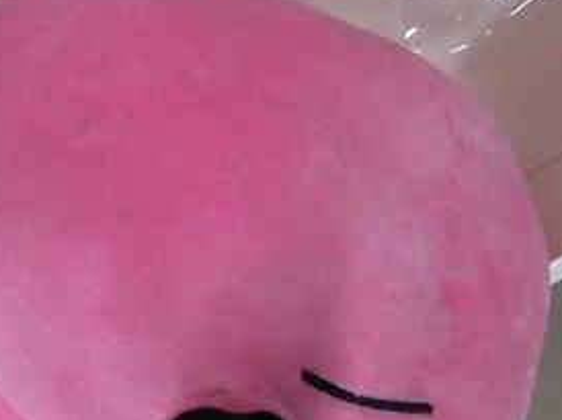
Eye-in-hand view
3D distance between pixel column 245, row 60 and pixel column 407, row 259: 6.0 cm
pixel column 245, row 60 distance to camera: 18.8 cm
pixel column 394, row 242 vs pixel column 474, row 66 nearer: pixel column 394, row 242
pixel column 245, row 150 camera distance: 17.7 cm
